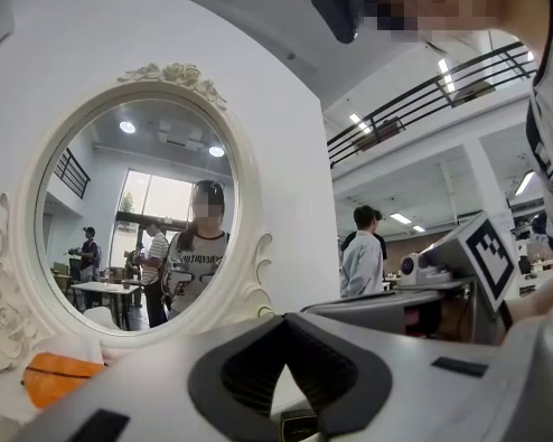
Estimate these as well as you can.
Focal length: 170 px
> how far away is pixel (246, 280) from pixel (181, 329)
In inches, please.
around 6.4 inches
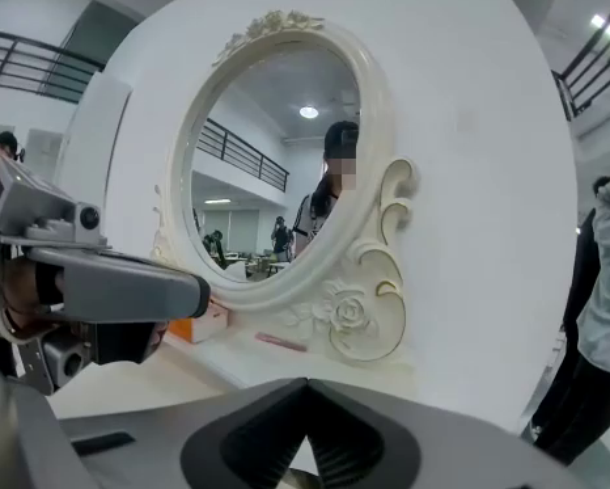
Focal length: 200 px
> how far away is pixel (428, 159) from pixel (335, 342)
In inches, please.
around 12.3 inches
